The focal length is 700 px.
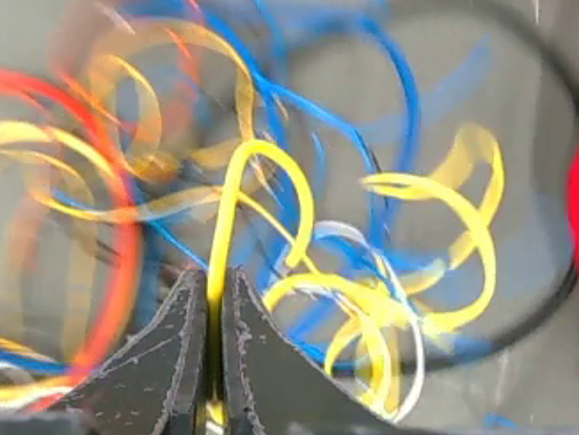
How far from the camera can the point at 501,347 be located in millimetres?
395

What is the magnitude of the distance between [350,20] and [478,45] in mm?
76

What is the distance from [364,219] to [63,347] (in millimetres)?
193

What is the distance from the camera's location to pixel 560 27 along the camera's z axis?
0.41 meters

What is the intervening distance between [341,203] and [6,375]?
0.22m

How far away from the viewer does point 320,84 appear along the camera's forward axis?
1.358 ft

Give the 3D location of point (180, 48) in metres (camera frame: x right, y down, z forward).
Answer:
(-0.067, -0.103, 0.419)

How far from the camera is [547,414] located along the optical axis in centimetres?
39.1

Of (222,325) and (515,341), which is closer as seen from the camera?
(222,325)

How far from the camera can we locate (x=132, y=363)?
0.09 metres

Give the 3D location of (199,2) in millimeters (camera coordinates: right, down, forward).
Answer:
(-55, -132, 421)

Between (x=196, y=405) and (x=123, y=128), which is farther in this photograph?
(x=123, y=128)

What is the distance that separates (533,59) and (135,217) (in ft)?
0.82

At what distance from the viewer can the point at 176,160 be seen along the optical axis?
0.41 m

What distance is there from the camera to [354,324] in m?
0.40

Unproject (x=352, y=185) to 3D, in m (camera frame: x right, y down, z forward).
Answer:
(0.036, -0.019, 0.407)

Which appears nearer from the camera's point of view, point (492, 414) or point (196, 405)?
point (196, 405)

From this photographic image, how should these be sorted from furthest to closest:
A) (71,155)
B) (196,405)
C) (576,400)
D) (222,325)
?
(71,155), (576,400), (222,325), (196,405)

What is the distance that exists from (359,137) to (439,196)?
5.6 centimetres

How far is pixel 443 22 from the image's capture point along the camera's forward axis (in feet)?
1.35

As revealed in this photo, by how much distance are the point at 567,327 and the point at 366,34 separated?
20.0 cm

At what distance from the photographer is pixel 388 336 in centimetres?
39.8

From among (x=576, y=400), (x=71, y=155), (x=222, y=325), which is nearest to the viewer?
(x=222, y=325)
